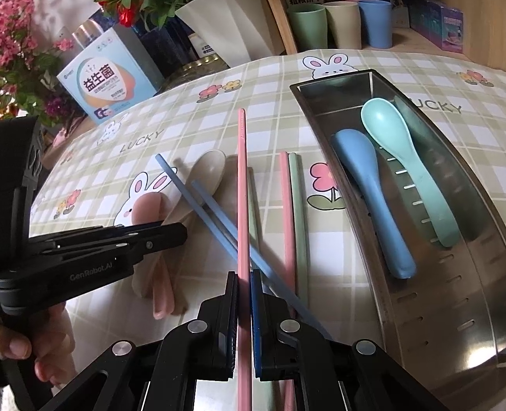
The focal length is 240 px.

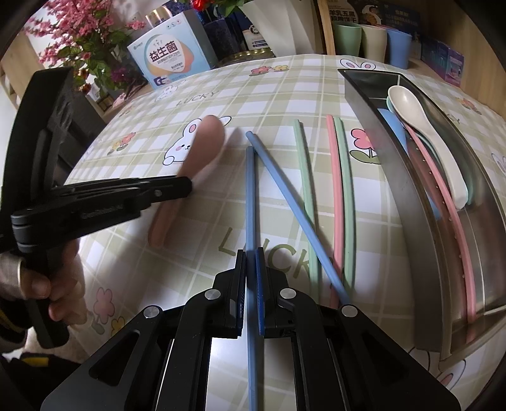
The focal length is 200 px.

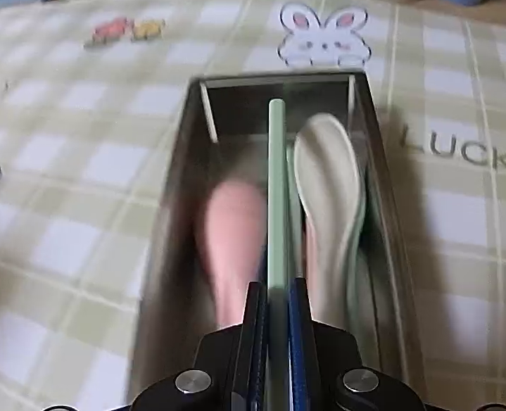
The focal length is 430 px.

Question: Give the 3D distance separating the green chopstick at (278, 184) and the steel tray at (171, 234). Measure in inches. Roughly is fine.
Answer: 2 inches.

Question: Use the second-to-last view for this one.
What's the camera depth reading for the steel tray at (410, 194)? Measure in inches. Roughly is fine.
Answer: 4 inches.

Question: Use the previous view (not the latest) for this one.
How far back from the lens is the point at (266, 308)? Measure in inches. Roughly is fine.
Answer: 3 inches.

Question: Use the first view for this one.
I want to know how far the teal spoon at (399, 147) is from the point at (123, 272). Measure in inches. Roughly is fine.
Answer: 8 inches.

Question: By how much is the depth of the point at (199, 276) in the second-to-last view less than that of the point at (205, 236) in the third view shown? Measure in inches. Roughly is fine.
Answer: 2 inches.

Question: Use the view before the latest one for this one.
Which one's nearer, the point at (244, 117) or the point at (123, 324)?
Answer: The point at (123, 324).

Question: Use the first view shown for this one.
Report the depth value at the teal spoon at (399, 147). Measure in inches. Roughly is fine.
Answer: 7 inches.

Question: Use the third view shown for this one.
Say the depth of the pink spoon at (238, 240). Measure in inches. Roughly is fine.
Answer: 7 inches.

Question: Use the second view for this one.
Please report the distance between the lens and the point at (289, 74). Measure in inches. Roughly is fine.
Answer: 11 inches.

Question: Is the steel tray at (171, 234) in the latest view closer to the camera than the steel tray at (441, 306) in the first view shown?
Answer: Nope.

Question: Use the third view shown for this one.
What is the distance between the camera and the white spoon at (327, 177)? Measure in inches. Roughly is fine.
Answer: 7 inches.

